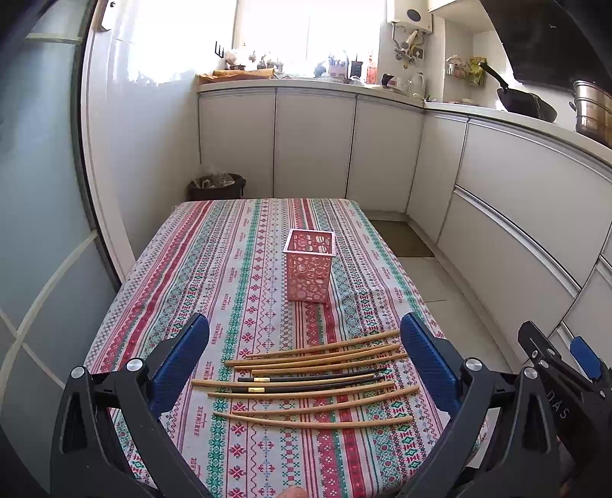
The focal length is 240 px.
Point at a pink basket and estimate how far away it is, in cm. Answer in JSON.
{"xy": [311, 279], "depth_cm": 36.3}
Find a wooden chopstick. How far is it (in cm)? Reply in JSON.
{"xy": [413, 389], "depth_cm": 24.6}
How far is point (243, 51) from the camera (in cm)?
117.1
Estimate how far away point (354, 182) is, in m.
1.23
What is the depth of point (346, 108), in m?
1.00
